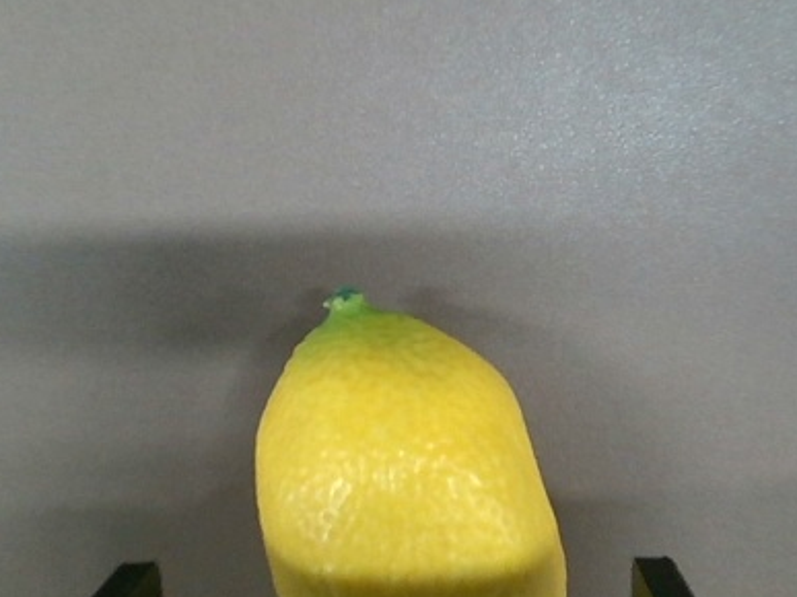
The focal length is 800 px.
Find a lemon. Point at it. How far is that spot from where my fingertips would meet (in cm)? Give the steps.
Where the fingertips would meet: pixel (399, 571), depth ≈ 16.4 cm
Lemon: pixel (412, 544), depth ≈ 14.5 cm
Ahead = object depth - fingertip depth = 14.5 - 16.4 = -1.9 cm
Right of the fingertips ≈ 0.4 cm
Down from the fingertips ≈ -1.2 cm
Distance = sqrt(ahead^2 + right^2 + down^2) = sqrt((-1.9)^2 + 0.4^2 + (-1.2)^2) = 2.3 cm
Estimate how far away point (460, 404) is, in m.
0.16
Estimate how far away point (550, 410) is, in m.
0.20
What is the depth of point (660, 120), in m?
0.19
